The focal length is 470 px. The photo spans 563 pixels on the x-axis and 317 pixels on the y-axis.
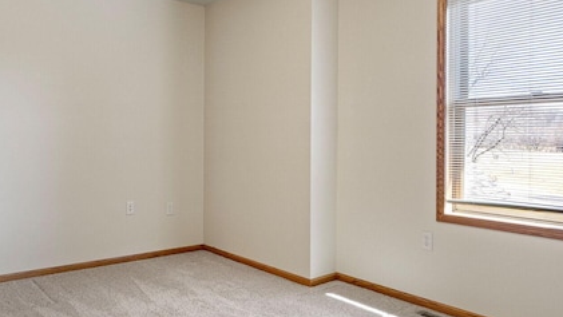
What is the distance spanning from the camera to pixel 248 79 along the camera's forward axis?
4076 millimetres

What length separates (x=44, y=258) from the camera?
3600mm

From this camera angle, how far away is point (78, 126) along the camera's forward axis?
12.3 ft

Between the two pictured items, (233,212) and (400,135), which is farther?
(233,212)

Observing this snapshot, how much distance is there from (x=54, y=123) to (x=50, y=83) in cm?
32

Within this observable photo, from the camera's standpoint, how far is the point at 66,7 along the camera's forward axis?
11.9 ft

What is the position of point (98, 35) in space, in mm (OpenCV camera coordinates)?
(-1572, -1055, 3821)

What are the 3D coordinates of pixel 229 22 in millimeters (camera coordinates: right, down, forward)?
(-489, -1272, 4263)

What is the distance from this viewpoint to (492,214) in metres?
2.99

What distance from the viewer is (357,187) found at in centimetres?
361

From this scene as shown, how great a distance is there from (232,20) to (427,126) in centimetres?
205

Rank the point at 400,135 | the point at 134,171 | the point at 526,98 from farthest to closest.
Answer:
the point at 134,171 → the point at 400,135 → the point at 526,98

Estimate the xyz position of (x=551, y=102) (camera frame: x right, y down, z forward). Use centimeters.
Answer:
(147, -32, 273)

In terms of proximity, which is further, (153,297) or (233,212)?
(233,212)

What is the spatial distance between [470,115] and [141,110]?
2695 mm

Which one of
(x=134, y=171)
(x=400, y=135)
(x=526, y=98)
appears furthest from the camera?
(x=134, y=171)

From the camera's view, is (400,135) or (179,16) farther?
(179,16)

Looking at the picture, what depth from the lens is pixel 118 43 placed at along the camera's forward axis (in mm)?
3963

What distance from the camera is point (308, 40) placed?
3.53m

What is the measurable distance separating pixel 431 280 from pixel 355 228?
659mm

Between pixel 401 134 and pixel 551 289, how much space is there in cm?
123

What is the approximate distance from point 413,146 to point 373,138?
0.32m

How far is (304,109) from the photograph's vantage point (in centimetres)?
358
